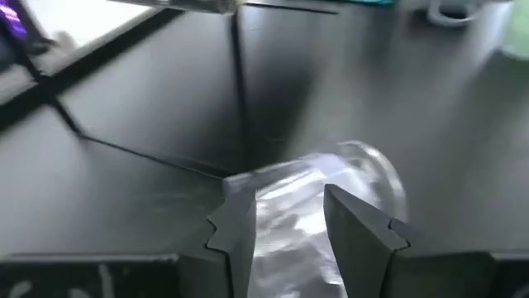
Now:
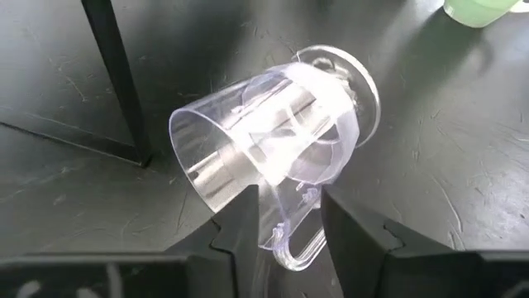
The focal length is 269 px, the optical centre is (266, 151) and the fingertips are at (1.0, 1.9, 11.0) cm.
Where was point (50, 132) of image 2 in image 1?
[190, 167]
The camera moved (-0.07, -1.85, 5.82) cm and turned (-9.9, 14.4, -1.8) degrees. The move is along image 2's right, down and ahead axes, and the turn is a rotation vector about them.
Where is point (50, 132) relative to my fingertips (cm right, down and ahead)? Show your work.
Same point in image 1: (190, 167)
Lens distortion: small
Corrected for the turn = (190, 167) rotated by (9.9, -14.4, 1.8) degrees = (109, 115)
Parallax in x = 109 − 50 = 59 px
Pixels from centre = 109 − 266 = -157 px
Depth = (focal length × move right − pixels from centre × move ahead) / parallax = (269 × (-0.07) − (-157) × 5.82) / 59 = (-18.83 − (-913.74)) / 59 = 894.91 / 59 = 15.2 cm
Right of the camera ≈ -12.4 cm
Down from the camera ≈ -1.1 cm
Offset = (right, down, depth) − fingertips = (-12.4, -1.1, 15.2) − (1.0, 1.9, 11.0) = (-13.4, -3.0, 4.2) cm
Would closing now pinch that exact spot? no
